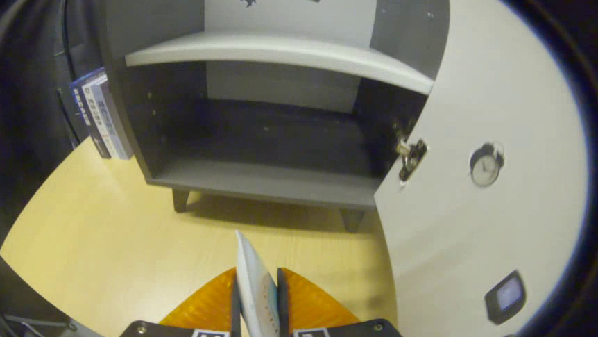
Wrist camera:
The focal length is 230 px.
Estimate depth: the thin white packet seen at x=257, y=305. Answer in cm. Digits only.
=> 8.7
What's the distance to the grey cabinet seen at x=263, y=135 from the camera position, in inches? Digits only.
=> 15.7
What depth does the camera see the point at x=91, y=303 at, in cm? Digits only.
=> 18.7
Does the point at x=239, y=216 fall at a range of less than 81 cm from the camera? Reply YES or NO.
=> YES.
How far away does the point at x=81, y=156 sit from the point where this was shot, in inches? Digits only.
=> 17.2
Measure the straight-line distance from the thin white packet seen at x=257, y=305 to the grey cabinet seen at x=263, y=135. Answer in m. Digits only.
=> 0.347
